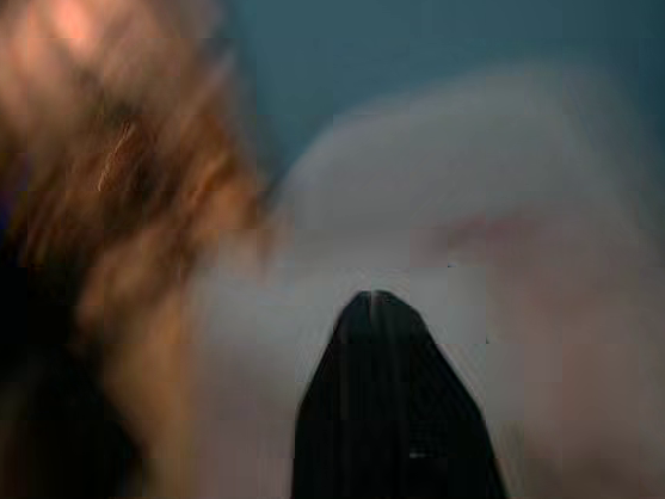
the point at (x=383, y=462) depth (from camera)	6.6 cm.
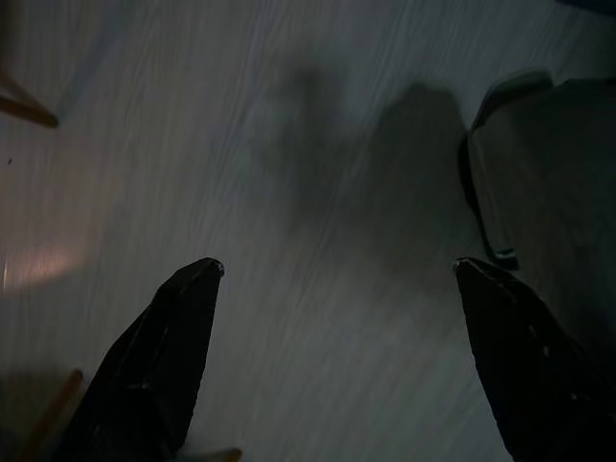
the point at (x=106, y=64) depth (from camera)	58.3 cm.
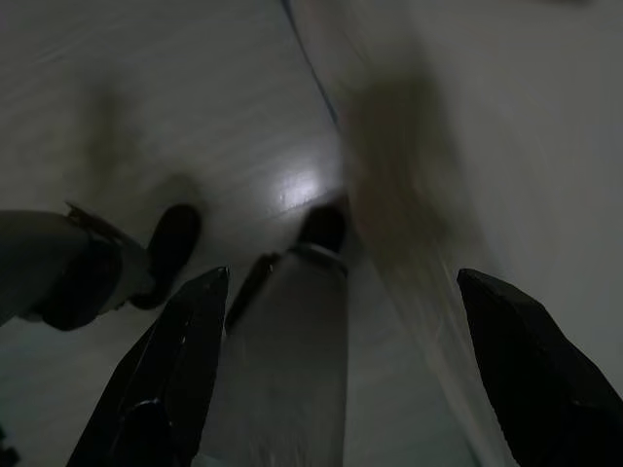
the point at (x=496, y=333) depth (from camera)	8.9 cm.
